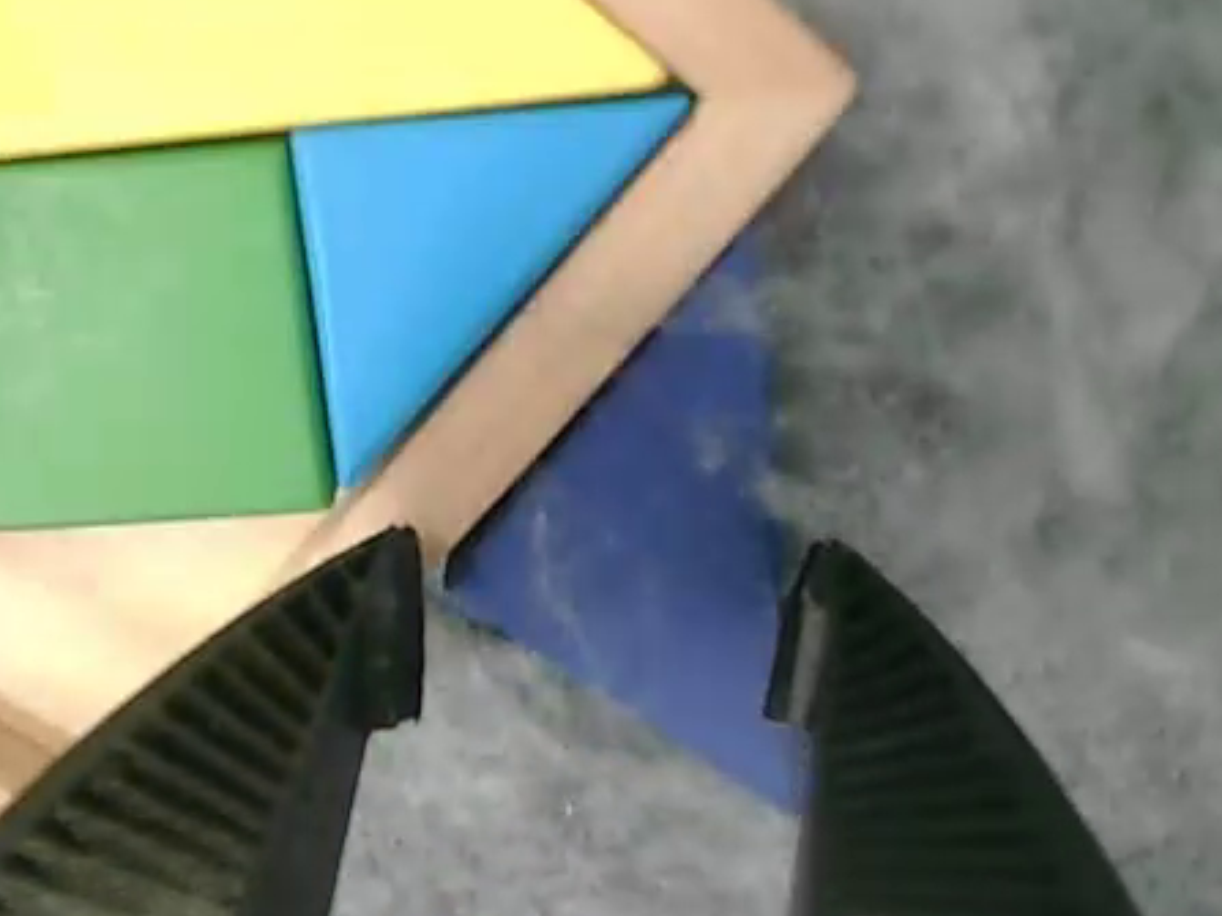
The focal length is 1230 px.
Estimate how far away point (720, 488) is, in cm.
13.0
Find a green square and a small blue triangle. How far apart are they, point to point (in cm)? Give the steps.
Green square: at (113, 302), depth ~ 11.6 cm
Small blue triangle: at (441, 220), depth ~ 11.3 cm
Offset in the image plane ~ 3.2 cm
Depth offset = 11.6 - 11.3 = 0.3 cm
Distance = sqrt(offset in the image plane**2 + depth offset**2) = sqrt(3.2**2 + 0.3**2) = 3.2 cm
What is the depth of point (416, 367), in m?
0.12
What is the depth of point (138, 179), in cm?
11.2
